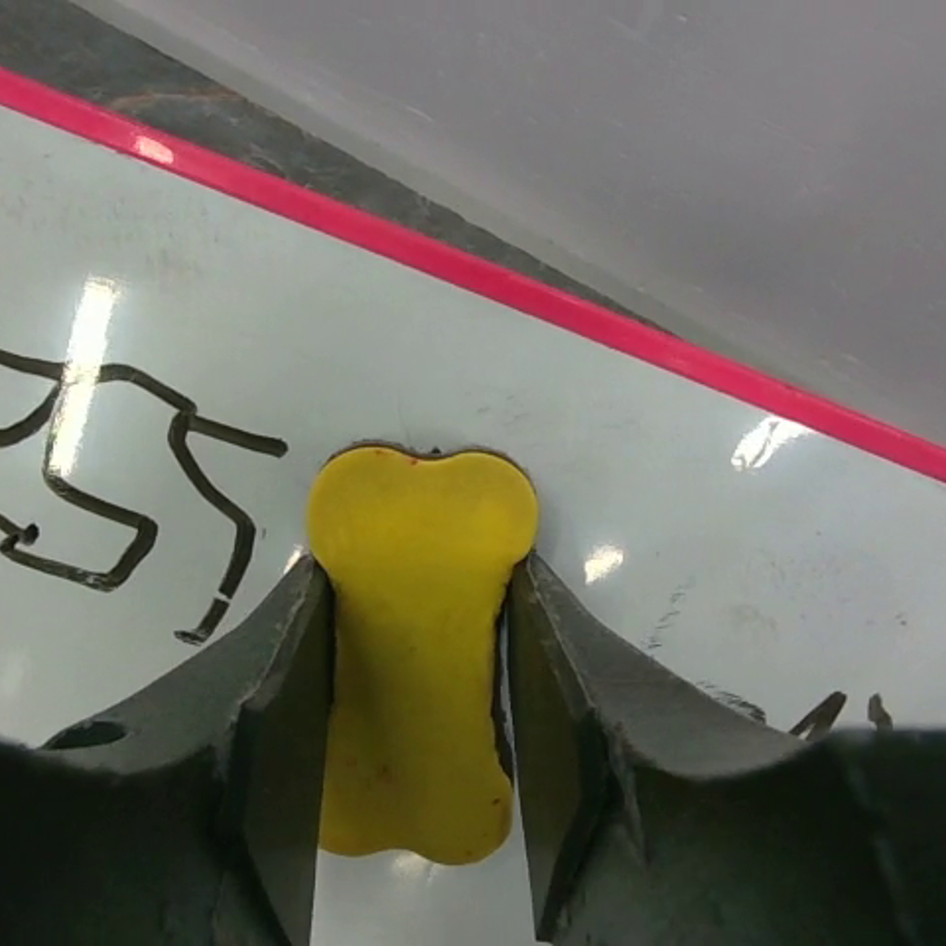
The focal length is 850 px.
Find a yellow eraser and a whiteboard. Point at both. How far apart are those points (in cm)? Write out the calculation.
Yellow eraser: pixel (420, 521), depth ≈ 13.5 cm
Whiteboard: pixel (113, 316), depth ≈ 15.1 cm
Difference in the image plane ≈ 6.5 cm
Depth difference = 15.1 - 13.5 = 1.6 cm
Straight-line distance = sqrt(difference in the image plane^2 + depth difference^2) = sqrt(6.5^2 + 1.6^2) = 6.7 cm
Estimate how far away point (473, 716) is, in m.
0.138
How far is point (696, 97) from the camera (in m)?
0.362
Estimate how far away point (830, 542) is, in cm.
15.2
